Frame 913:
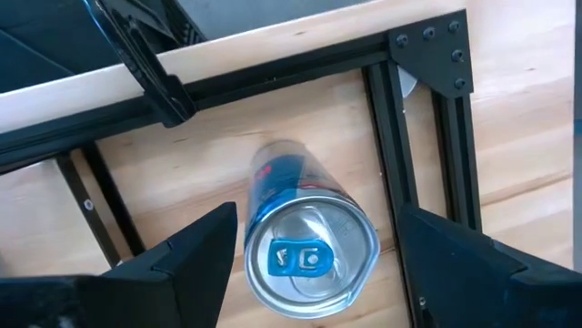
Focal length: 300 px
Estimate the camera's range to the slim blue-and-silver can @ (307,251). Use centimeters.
Looks like 11.1 cm.
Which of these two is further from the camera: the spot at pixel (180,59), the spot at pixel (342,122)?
The more distant is the spot at pixel (342,122).
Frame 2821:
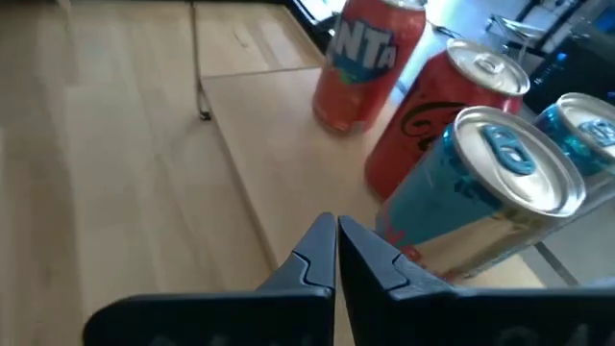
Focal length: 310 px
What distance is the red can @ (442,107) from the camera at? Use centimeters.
About 18.5 cm from the camera.
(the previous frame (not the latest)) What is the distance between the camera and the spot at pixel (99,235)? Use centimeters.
Depth: 18.9 cm.
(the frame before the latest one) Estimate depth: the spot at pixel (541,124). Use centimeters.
It's 26.0 cm away.
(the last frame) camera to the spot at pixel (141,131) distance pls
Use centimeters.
The camera is 29.9 cm from the spot at pixel (141,131).
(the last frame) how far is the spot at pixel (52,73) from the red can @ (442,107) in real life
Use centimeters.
~37.1 cm
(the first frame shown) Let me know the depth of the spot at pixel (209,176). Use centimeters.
It's 23.7 cm away.
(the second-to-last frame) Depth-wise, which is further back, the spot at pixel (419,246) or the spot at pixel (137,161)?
The spot at pixel (137,161), I'd say.
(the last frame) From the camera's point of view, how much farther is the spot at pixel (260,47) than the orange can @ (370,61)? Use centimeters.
It's 20.4 cm farther away.
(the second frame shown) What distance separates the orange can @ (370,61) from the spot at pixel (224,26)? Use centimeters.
It's about 30.3 cm.
